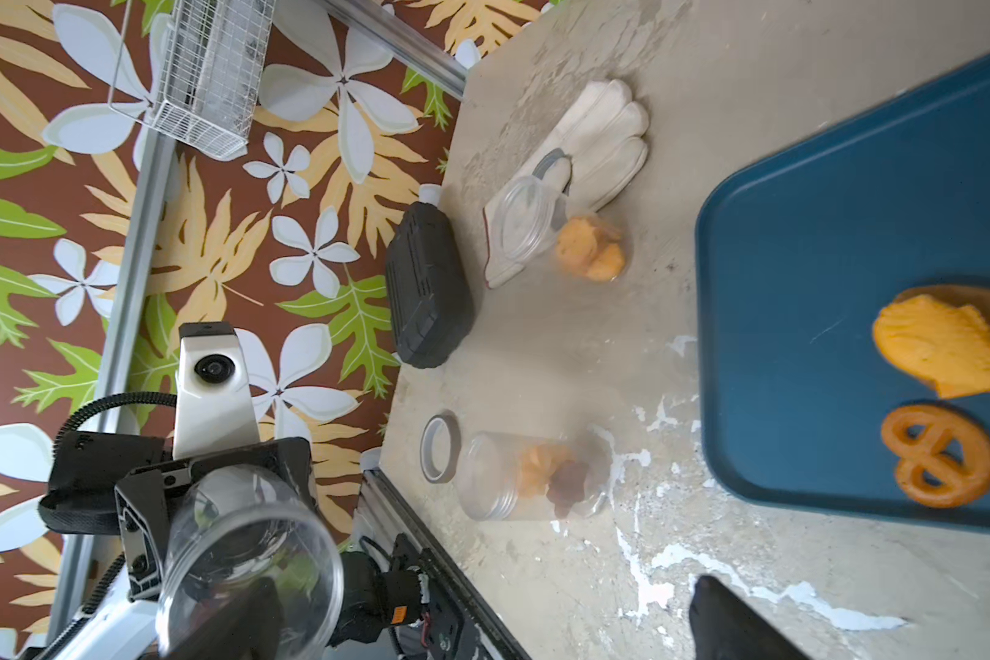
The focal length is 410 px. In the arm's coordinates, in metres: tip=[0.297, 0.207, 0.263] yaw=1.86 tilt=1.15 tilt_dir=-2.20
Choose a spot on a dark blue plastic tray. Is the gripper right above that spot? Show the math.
Dark blue plastic tray: pixel (927, 192)
Where the gripper would land: (838, 561)
Error right in the picture ≈ 0.083 m
Error up in the picture ≈ 0.180 m
Picture right, in the arm's axes = (cos(yaw), sin(yaw)) = (cos(1.86), sin(1.86)) = (-0.285, 0.958)
Picture up, in the arm's axes = (-sin(yaw), cos(yaw)) = (-0.958, -0.285)
Move = error right × picture right + error up × picture up = 0.083 × (-0.285, 0.958) + 0.180 × (-0.958, -0.285) = (-0.196, 0.028) m
New position = tip + move = (0.297, 0.207) + (-0.196, 0.028) = (0.101, 0.235) m
Distance to move = √((-0.196)² + 0.028²) = 0.198 m
Lined up (within 0.02 m)? 0.198 ≥ 0.02, so no
